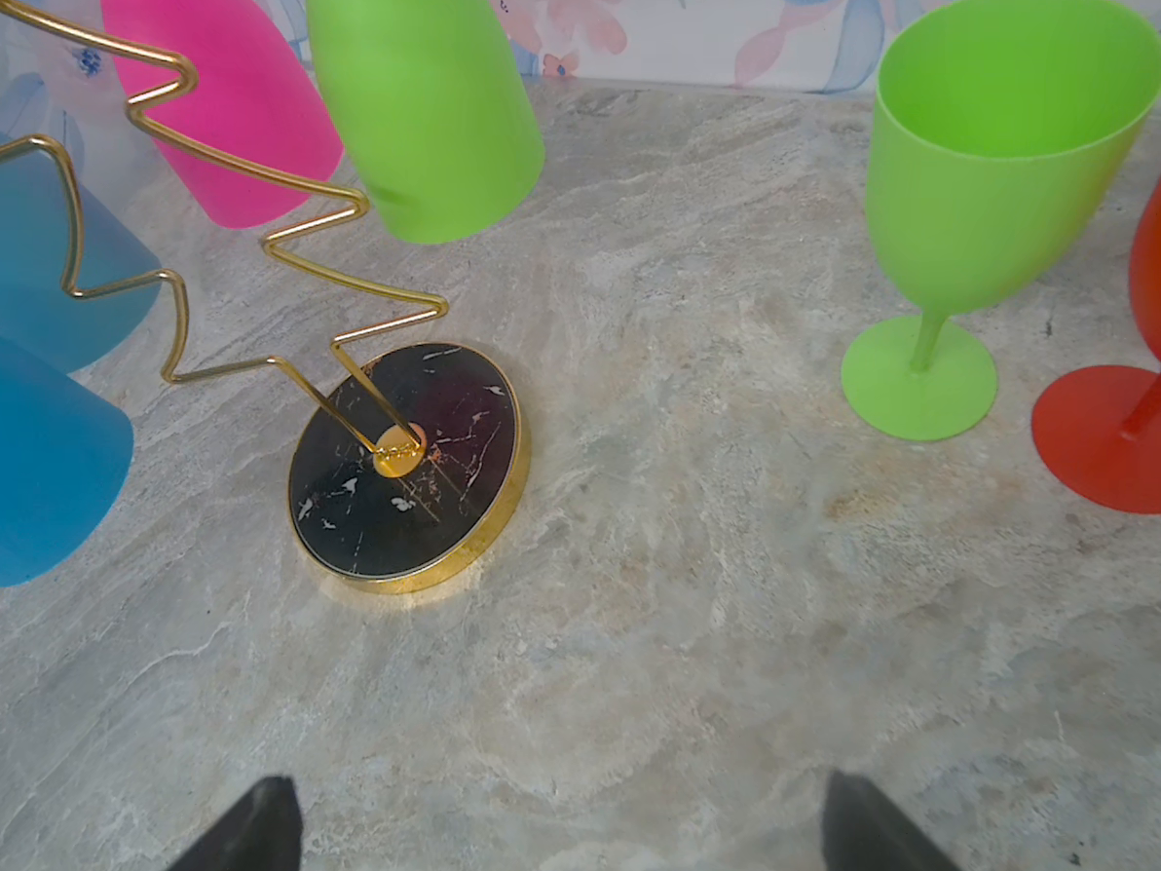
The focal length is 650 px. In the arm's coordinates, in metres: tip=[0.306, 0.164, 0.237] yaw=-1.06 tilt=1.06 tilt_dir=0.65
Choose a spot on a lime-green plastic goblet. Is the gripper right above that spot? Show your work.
Lime-green plastic goblet: at (1022, 80)
Where the gripper would land: (685, 862)
Gap right in the picture ~ 0.165 m
Gap up in the picture ~ 0.229 m
Picture right, in the arm's axes = (cos(yaw), sin(yaw)) = (cos(-1.06), sin(-1.06)) = (0.489, -0.872)
Picture up, in the arm's axes = (-sin(yaw), cos(yaw)) = (0.872, 0.489)
Move = gap right * picture right + gap up * picture up = 0.165 * (0.489, -0.872) + 0.229 * (0.872, 0.489) = (0.280, -0.032) m
New position = tip + move = (0.306, 0.164) + (0.280, -0.032) = (0.586, 0.132) m
Distance to move = sqrt(0.280**2 + (-0.032)**2) = 0.282 m
Lined up (within 0.02 m)? 0.282 >= 0.02, so no
